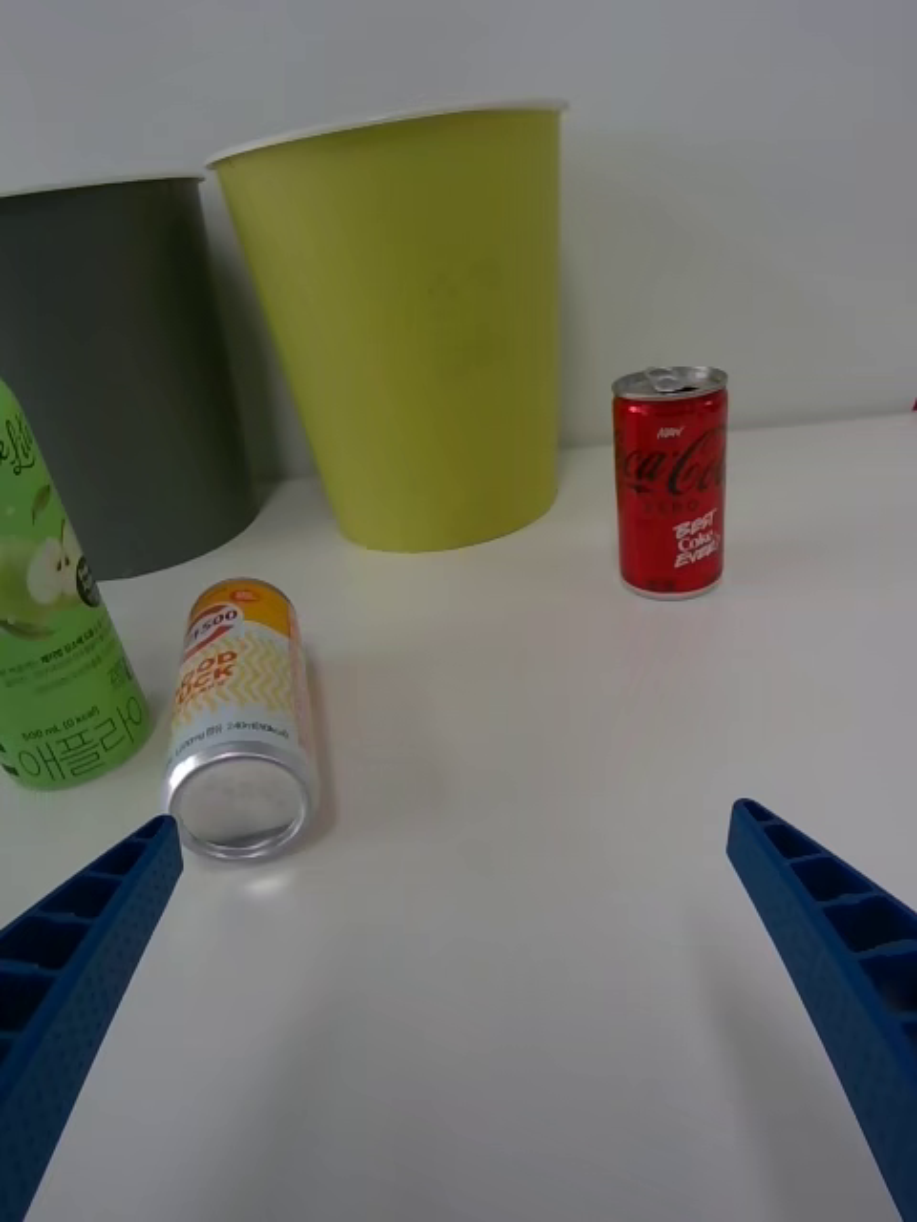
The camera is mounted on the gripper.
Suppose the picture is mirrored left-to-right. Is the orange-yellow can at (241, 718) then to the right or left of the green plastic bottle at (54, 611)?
left

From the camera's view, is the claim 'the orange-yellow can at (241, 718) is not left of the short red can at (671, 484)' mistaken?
yes

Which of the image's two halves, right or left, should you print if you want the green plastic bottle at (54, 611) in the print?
left

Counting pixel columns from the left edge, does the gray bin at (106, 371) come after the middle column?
no

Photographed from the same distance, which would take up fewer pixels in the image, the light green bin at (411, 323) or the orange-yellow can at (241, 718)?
the orange-yellow can

